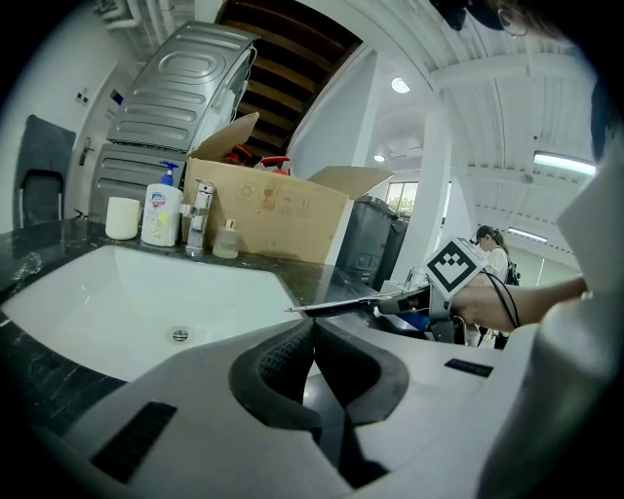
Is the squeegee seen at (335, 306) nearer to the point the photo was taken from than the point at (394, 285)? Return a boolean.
true
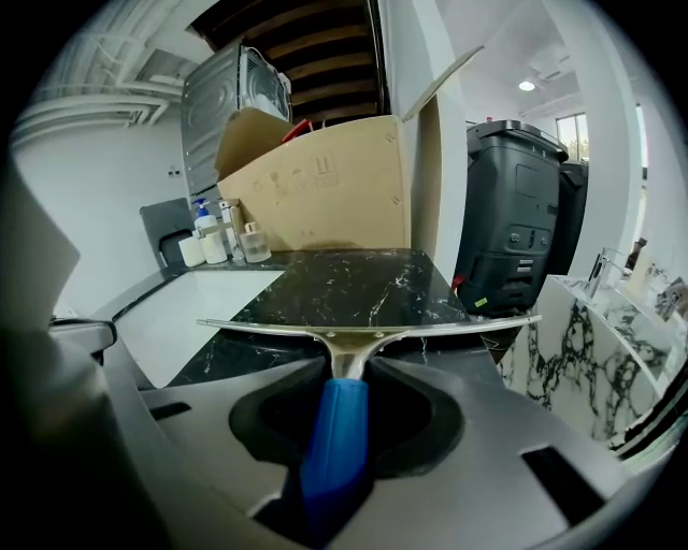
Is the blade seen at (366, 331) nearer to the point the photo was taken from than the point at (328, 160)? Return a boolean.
true
